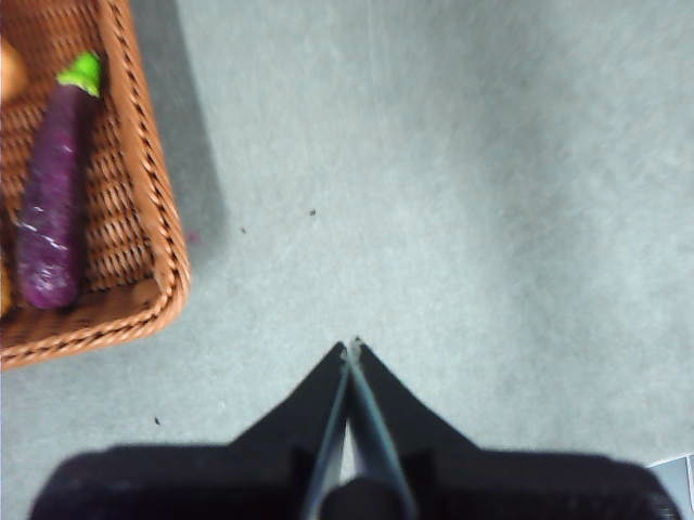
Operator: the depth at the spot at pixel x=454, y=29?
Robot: about 37.7 cm
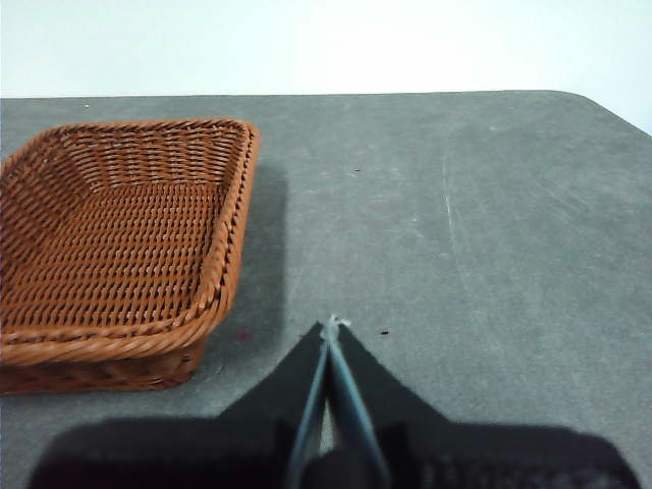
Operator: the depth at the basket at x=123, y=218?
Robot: about 38.7 cm
